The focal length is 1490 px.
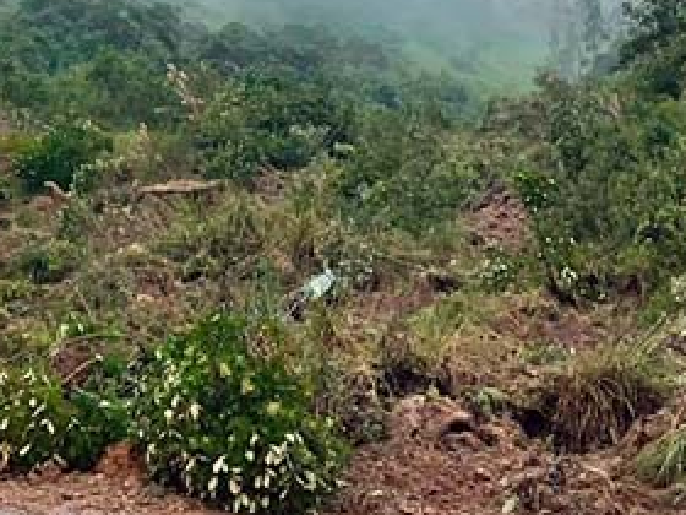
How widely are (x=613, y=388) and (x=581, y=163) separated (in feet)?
47.4

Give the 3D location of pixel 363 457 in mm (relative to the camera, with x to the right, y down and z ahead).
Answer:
(191, 1876, 14075)

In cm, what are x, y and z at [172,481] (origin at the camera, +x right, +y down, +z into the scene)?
(-151, 199, 1320)

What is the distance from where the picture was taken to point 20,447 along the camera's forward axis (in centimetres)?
1433

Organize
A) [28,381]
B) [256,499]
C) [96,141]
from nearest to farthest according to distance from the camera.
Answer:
[256,499] < [28,381] < [96,141]

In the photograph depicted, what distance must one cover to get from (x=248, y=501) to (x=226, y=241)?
14.1 meters

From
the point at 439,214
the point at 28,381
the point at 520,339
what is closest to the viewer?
the point at 28,381

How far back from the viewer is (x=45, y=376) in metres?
15.2

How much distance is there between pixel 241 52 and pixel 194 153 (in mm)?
37335

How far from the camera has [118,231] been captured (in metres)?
29.3

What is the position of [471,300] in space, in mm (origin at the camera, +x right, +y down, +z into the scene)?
(1828, 608, 21345)

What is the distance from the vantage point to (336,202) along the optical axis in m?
29.5

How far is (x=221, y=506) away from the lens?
12.6 m

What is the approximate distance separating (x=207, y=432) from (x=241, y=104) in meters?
26.4

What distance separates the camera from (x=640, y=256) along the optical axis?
2212 cm

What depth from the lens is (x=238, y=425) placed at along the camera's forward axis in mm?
12740

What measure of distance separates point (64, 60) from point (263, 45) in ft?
40.4

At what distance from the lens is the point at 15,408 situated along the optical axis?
14.5 meters

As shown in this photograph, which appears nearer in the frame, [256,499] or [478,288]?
[256,499]

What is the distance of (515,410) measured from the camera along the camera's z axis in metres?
15.1

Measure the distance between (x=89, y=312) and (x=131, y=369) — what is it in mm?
3844

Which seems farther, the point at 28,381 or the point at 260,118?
the point at 260,118

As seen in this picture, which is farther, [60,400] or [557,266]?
[557,266]
